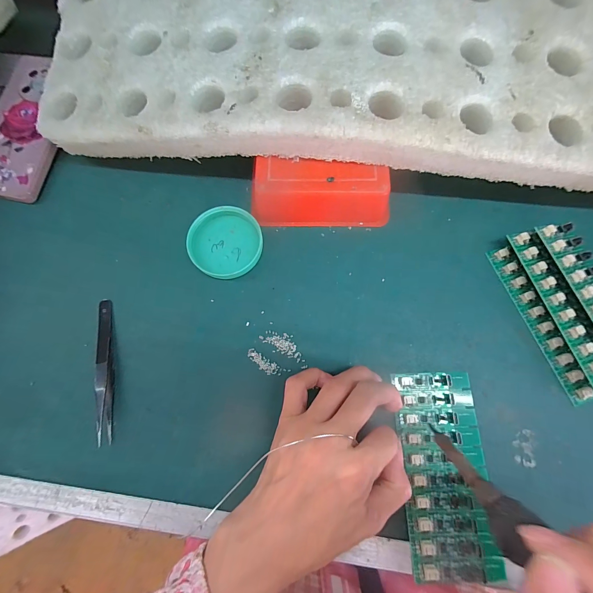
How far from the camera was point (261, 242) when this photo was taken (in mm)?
272

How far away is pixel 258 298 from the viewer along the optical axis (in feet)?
0.856

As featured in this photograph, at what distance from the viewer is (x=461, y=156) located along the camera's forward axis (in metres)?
0.223

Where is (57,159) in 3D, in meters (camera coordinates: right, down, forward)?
(-0.238, -0.137, 0.294)

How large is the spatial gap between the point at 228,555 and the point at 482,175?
0.333m

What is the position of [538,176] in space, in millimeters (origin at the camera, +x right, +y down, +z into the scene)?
(194, -96, 237)

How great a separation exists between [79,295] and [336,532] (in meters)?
0.268

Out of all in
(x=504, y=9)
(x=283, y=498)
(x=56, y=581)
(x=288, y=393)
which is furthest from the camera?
(x=56, y=581)

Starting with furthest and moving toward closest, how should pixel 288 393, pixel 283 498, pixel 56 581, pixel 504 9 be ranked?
pixel 56 581
pixel 504 9
pixel 288 393
pixel 283 498

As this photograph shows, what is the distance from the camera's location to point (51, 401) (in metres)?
0.246

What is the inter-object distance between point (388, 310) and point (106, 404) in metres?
0.243

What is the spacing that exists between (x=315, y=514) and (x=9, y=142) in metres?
0.420

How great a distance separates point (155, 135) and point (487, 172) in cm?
27.2

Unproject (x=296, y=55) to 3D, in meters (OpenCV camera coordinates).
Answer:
(0.000, -0.190, 0.233)

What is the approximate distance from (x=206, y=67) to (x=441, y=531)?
0.397m

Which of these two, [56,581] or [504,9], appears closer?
[504,9]

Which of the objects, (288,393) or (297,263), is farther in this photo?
(297,263)

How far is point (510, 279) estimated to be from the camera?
0.844ft

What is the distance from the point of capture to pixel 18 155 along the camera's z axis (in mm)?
287

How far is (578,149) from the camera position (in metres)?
0.222

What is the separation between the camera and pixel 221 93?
23.8 cm

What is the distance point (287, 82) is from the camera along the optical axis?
9.12 inches
